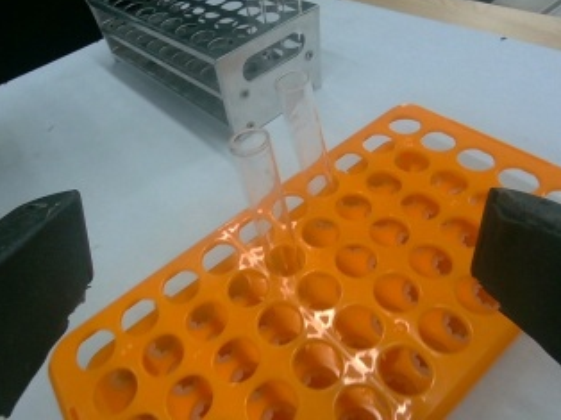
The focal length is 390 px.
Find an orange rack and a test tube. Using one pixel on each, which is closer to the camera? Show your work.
Orange rack: pixel (365, 336), depth ≈ 15.6 cm
Test tube: pixel (249, 142), depth ≈ 13.5 cm
Depths: 13.5 < 15.6
Closer: test tube
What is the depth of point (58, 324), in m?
0.075
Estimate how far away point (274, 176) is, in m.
0.143
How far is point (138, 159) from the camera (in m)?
0.330
